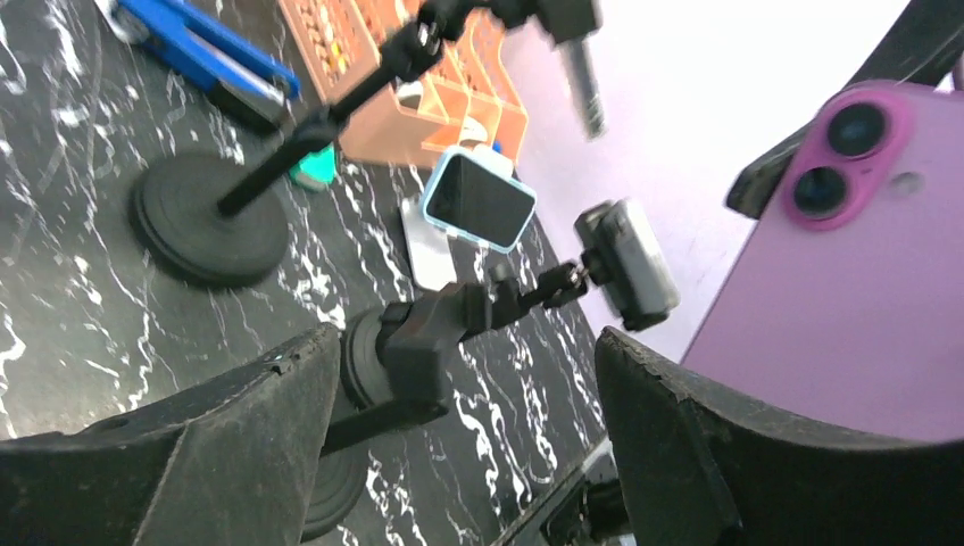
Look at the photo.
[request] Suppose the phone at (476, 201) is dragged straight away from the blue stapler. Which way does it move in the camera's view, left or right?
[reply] right
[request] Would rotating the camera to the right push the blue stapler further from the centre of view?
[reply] yes
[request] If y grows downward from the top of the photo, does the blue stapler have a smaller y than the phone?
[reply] yes
